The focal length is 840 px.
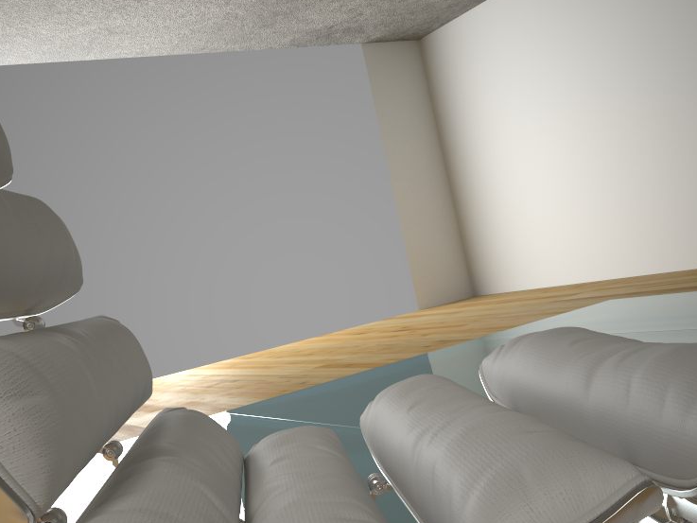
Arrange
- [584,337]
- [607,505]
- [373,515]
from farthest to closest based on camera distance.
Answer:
[584,337] > [373,515] > [607,505]

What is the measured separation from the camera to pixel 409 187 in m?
7.64

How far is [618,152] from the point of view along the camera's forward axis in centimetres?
626

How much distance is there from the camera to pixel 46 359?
56cm

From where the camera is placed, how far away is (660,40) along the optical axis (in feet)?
19.1

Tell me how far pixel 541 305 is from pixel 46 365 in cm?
528

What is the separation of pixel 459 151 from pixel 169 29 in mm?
2949

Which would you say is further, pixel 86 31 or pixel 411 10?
pixel 411 10

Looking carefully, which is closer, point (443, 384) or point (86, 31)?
point (443, 384)

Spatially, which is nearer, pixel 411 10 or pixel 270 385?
pixel 270 385

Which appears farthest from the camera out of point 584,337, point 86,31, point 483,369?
point 86,31

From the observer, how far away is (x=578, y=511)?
52 cm

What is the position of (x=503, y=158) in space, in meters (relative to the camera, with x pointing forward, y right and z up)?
(7.25, 1.32, 0.88)

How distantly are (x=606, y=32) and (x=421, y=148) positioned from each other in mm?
2083

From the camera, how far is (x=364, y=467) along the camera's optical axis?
7.08ft

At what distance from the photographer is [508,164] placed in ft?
23.7

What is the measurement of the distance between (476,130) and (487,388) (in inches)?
261

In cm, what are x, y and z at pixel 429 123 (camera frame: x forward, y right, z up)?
(785, 75, 128)

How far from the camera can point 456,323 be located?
554 centimetres

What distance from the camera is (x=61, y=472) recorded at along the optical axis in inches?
20.1

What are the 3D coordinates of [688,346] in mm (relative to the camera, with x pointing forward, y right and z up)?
(672, 266, -67)

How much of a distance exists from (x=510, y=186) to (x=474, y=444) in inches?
267

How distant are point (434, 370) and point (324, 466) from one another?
2908 millimetres
